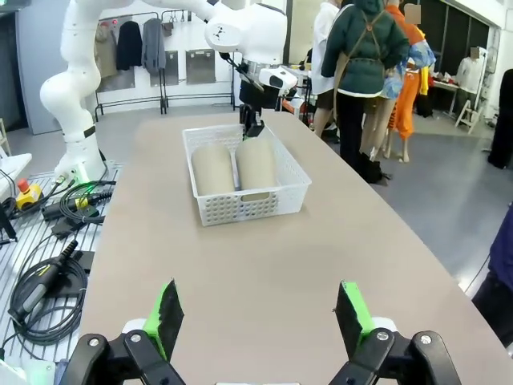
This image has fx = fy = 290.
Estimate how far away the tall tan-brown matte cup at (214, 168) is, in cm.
56.5
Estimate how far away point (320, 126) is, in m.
2.426
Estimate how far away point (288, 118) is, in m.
1.031
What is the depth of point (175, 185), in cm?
62.9
